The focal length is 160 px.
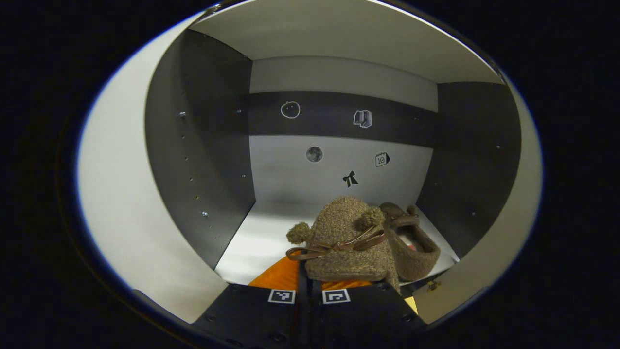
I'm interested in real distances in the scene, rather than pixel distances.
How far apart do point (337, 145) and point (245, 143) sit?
0.223 meters

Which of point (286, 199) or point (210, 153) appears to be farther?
point (286, 199)

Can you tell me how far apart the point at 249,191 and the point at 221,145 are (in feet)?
0.608

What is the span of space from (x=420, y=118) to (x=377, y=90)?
15.1cm

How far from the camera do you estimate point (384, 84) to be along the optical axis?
0.971 feet

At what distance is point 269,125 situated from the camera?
0.352m

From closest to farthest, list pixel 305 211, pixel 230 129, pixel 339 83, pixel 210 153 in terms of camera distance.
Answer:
pixel 210 153 → pixel 230 129 → pixel 339 83 → pixel 305 211

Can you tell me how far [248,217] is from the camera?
0.360 metres

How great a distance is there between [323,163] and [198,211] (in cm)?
30.1

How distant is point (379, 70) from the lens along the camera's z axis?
0.281 m

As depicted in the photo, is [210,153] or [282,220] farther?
[282,220]

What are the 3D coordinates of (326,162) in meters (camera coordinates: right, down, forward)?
(0.040, -0.033, 0.386)

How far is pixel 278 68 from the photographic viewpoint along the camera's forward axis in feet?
0.954

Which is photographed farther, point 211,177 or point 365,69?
point 365,69

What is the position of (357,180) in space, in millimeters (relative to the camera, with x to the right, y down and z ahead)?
(128, 19, 403)

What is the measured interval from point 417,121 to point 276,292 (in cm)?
47.7

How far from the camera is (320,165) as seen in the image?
390mm

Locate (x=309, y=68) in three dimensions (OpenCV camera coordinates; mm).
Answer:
(-1, -289, 291)

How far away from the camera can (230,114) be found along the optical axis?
254 mm

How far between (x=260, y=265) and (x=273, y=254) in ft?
0.126

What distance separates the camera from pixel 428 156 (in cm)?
36.2

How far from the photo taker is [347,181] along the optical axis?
405 mm

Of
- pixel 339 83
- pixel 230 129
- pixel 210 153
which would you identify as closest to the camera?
pixel 210 153
